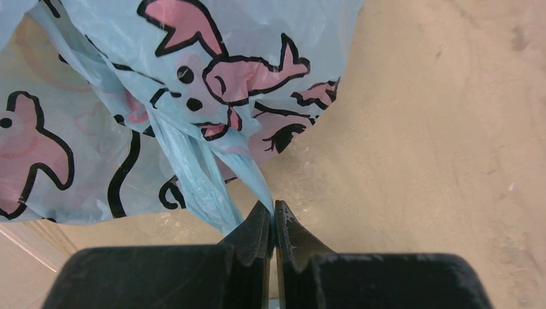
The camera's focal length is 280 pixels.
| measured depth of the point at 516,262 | 27.2 cm |
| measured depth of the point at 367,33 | 23.3 cm |
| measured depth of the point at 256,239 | 8.9 cm |
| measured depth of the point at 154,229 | 23.2 cm |
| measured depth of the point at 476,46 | 24.4 cm |
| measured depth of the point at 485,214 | 26.3 cm |
